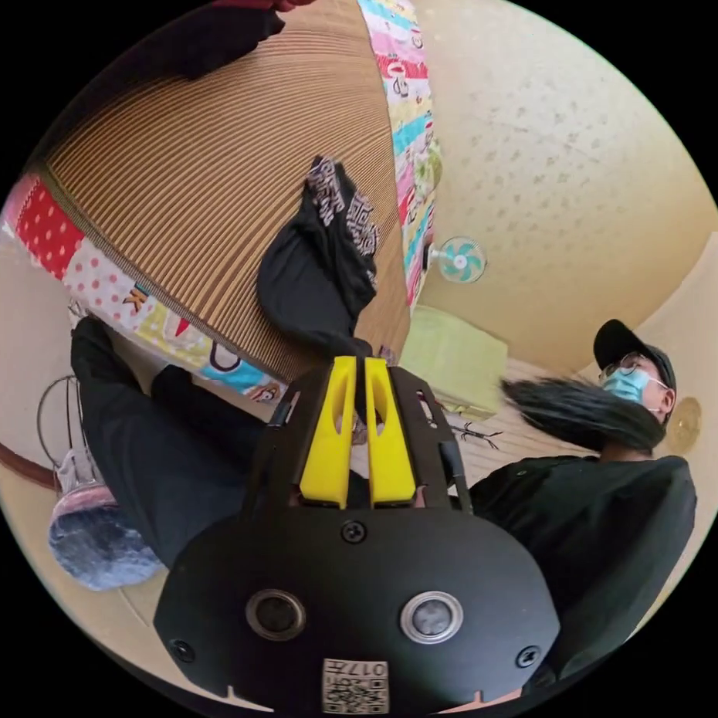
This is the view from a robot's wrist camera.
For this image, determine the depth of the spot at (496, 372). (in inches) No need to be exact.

about 89 inches

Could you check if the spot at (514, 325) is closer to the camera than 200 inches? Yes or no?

yes

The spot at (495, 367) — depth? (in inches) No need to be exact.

about 90 inches

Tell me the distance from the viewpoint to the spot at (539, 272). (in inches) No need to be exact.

about 54 inches

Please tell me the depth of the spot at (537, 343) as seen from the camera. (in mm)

about 2114 millimetres

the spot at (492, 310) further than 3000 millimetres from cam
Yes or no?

no

